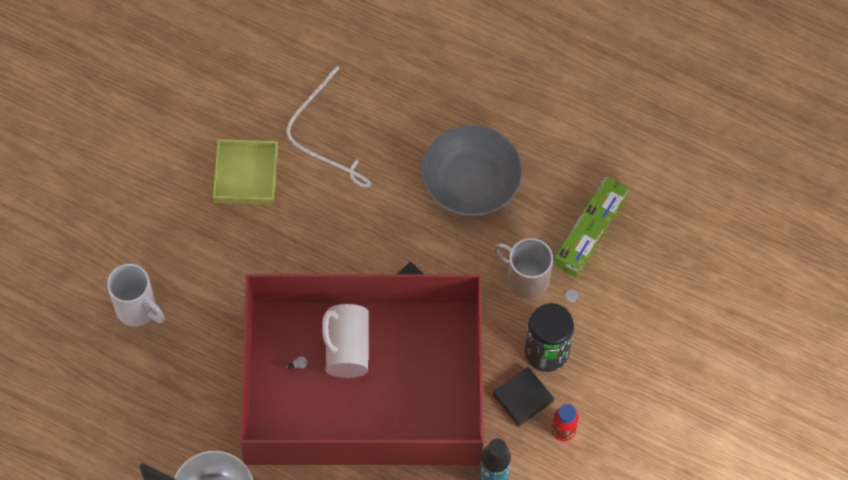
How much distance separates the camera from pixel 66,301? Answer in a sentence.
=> I'd estimate 3.66 meters.
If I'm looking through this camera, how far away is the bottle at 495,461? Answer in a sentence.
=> It's roughly 3.42 meters from the lens.
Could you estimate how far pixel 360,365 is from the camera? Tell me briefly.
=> Close to 3.55 meters.
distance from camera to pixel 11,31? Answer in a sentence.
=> It's about 3.88 meters away.
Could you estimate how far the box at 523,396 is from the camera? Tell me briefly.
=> Roughly 3.57 meters.
